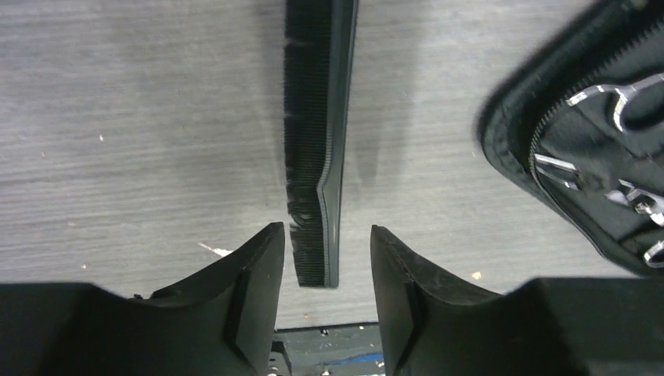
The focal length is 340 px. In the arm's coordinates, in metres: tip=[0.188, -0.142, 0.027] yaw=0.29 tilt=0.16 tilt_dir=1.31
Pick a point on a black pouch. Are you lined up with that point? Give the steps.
Black pouch: pixel (570, 135)
Spot straight below the gripper: (322, 210)
Offset right in the picture ≈ 0.097 m
Offset up in the picture ≈ 0.042 m
Picture right, in the arm's axes = (cos(yaw), sin(yaw)) = (cos(0.29), sin(0.29)) = (0.958, 0.286)
Picture up, in the arm's axes = (-sin(yaw), cos(yaw)) = (-0.286, 0.958)
Move = offset right × picture right + offset up × picture up = 0.097 × (0.958, 0.286) + 0.042 × (-0.286, 0.958) = (0.081, 0.068) m
New position = tip + move = (0.188, -0.142) + (0.081, 0.068) = (0.269, -0.074) m
Length of the move = √(0.081² + 0.068²) = 0.106 m
Lined up (within 0.02 m)? 0.106 ≥ 0.02, so no
